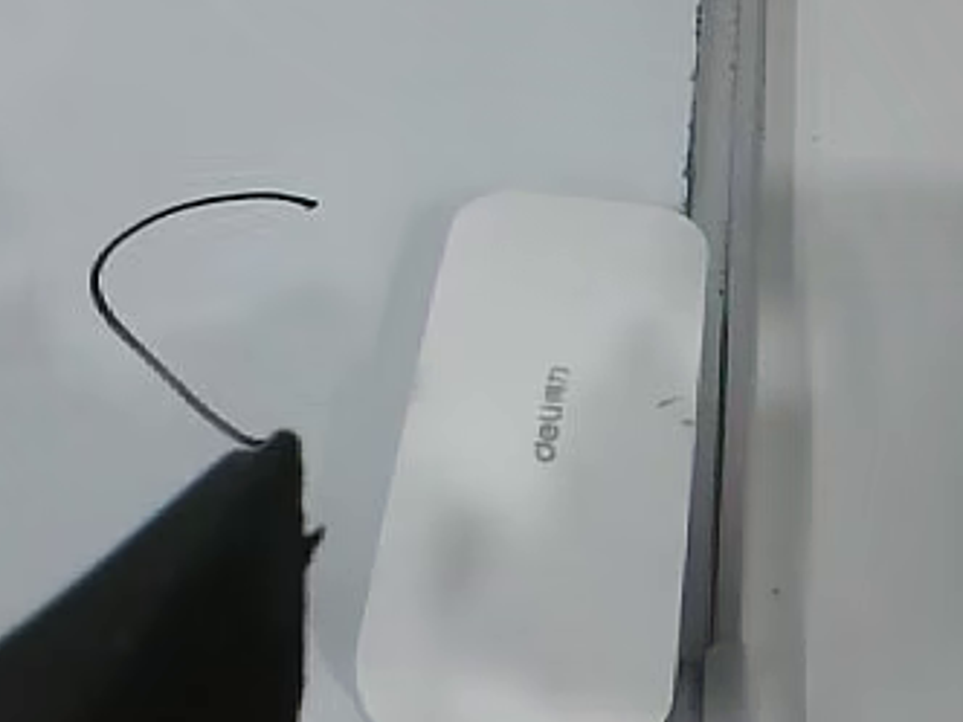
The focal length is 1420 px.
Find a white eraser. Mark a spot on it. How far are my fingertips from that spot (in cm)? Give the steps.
Where the fingertips would meet: pixel (642, 535), depth: about 12.1 cm
White eraser: pixel (538, 474), depth: about 28.9 cm
Forward = object depth - fingertip depth = 28.9 - 12.1 = 16.8 cm
Right of the fingertips: about -2.3 cm
Down from the fingertips: about 2.3 cm
Total distance = sqrt(forward^2 + right^2 + down^2) = sqrt(16.8^2 + (-2.3)^2 + 2.3^2) = 17.1 cm
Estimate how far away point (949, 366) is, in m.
0.359
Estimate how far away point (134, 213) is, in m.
0.360
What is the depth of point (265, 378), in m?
0.335
